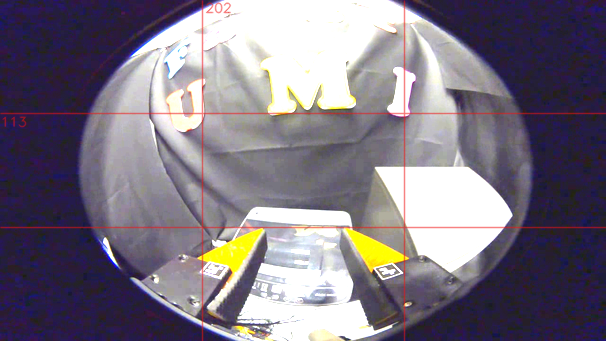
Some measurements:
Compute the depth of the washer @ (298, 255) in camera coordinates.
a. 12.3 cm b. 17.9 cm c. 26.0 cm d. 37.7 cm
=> d
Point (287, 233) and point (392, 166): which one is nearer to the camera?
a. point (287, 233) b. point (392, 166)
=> a
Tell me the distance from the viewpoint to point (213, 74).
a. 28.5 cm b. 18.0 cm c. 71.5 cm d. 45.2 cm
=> d
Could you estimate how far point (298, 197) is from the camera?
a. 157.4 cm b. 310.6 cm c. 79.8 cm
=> c
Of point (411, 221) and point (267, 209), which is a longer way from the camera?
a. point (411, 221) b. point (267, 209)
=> b
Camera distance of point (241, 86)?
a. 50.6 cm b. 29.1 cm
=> a
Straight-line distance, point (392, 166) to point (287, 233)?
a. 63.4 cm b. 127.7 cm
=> a
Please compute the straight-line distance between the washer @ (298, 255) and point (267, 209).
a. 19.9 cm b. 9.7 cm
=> a
